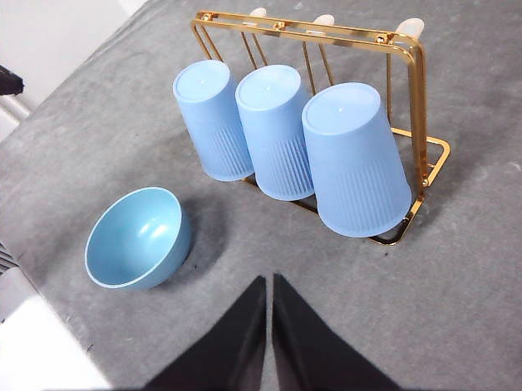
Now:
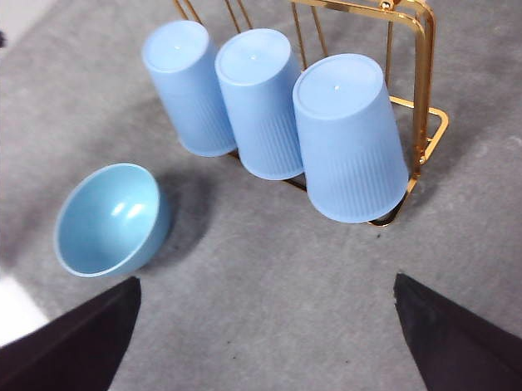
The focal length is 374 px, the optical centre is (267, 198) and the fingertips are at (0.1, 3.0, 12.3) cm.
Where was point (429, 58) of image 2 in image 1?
[420, 84]
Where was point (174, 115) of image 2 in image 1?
[198, 142]
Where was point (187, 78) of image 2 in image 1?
[211, 107]
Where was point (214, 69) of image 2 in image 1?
[234, 100]
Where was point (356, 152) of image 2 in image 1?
[358, 165]
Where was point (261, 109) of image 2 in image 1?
[274, 132]
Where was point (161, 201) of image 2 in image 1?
[183, 221]
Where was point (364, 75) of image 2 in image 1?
[364, 99]
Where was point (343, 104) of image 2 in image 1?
[346, 122]
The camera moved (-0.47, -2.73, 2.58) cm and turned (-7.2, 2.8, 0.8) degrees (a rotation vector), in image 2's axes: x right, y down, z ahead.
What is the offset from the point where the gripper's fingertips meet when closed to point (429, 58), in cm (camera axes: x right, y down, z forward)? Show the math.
In image 1: (420, 84)
Lens distortion: small
With the camera's turn undone = (420, 84) rotated by (7.2, -2.8, -0.8) degrees = (404, 31)
Shift in y = 31 - 58 = -27 px
Pixels from centre = 31 - 198 = -167 px
Depth = (focal length · move down - pixels from centre · move ahead) / shift = (374 · (-2.73) - (-167) · 2.58) / (-27) = (-1021.02 - (-430.86)) / (-27) = -590.16 / (-27) = 21.9 cm
Right of the camera ≈ 9.3 cm
Down from the camera ≈ -8.1 cm
Offset = (right, down, depth) - fingertips = (9.3, -8.1, 21.9) - (0.1, 3.0, 12.3) = (9.2, -11.1, 9.6) cm
Between the fingers? no
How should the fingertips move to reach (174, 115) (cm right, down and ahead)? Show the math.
In image 1: (198, 142)
Lens distortion: small
With the camera's turn undone = (198, 142) rotated by (7.2, -2.8, -0.8) degrees = (176, 93)
Shift in y = 93 - 115 = -22 px
Pixels from centre = 93 - 198 = -105 px
Depth = (focal length · move down - pixels from centre · move ahead) / shift = (374 · (-2.73) - (-105) · 2.58) / (-22) = (-1021.02 - (-270.9)) / (-22) = -750.12 / (-22) = 34.1 cm
Right of the camera = (x - centre x) · depth / focal length = (174 - 267) · 34.1 / 374 = -8.5 cm
Down from the camera = (y - centre y) · depth / focal length = (115 - 198) · 34.1 / 374 = -7.6 cm
Offset = (right, down, depth) - fingertips = (-8.5, -7.6, 34.1) - (0.1, 3.0, 12.3) = (-8.6, -10.6, 21.8) cm
Between the fingers? no
